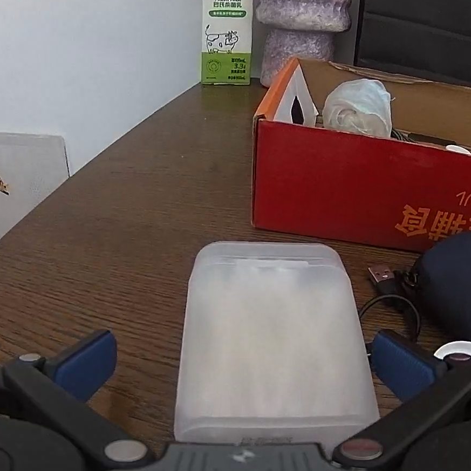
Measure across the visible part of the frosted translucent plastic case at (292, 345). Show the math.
True span ≈ 6.0 cm
Opposite edges: (182, 338), (365, 350)
Apparent span = sqrt((365 - 182)^2 + (350 - 338)^2) = 183 px
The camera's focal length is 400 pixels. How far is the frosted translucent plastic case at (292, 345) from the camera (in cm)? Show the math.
Distance = focal length * true span / apparent span = 400 * 6.0 / 183 = 13.1 cm
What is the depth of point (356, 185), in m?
0.209
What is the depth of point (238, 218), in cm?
25.6
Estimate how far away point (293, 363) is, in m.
0.119
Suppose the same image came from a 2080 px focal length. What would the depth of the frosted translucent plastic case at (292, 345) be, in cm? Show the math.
Distance = focal length * true span / apparent span = 2080 * 6.0 / 183 = 68.2 cm
